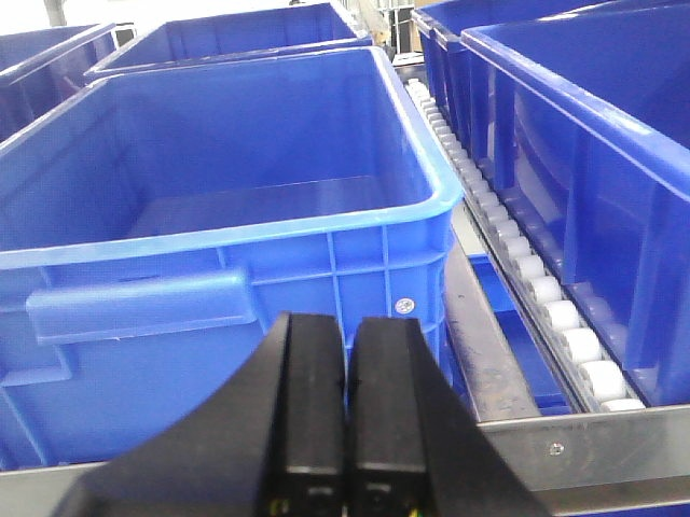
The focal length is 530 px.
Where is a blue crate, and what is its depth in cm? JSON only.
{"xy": [295, 29], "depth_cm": 106.5}
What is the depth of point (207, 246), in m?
0.245
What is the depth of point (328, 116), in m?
0.634
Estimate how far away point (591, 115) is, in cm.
33.8
